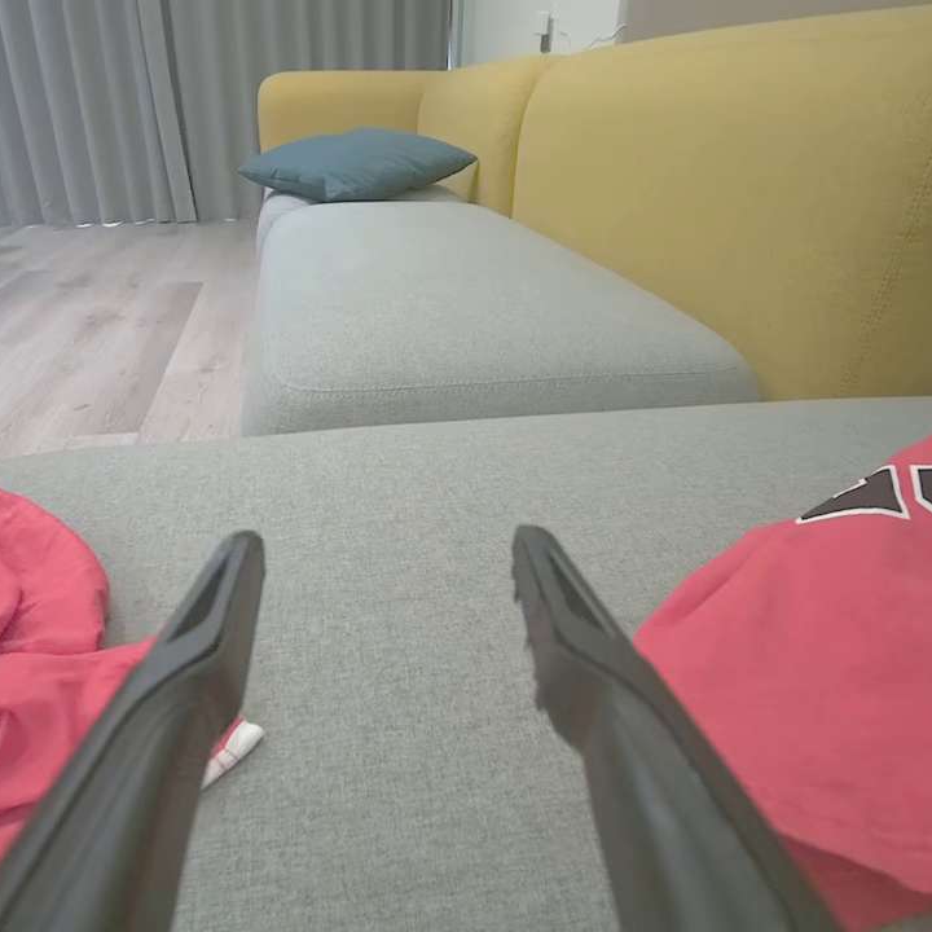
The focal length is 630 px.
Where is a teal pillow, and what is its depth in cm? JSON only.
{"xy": [369, 163], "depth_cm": 158.0}
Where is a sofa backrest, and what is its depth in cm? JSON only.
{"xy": [865, 179], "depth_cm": 58.6}
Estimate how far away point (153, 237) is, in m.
3.08
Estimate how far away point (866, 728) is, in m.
0.20
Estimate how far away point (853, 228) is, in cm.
60.5
